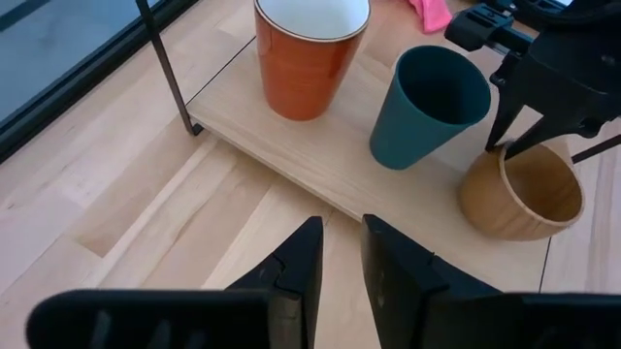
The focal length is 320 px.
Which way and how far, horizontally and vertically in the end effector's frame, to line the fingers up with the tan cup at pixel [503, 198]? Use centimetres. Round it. right: 16 centimetres; down: 6 centimetres
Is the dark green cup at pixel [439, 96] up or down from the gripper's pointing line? up
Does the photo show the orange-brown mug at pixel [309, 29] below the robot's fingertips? no
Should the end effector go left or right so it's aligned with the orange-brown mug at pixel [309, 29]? left
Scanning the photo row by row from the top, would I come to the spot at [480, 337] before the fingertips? no
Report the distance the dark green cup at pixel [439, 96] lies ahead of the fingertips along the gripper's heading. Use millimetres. approximately 216 millimetres
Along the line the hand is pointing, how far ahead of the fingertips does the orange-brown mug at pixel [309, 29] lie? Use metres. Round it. approximately 0.16 metres
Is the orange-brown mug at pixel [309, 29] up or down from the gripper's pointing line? up
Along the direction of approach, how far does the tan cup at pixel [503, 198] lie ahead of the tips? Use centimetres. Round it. approximately 16 centimetres
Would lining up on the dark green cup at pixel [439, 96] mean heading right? yes
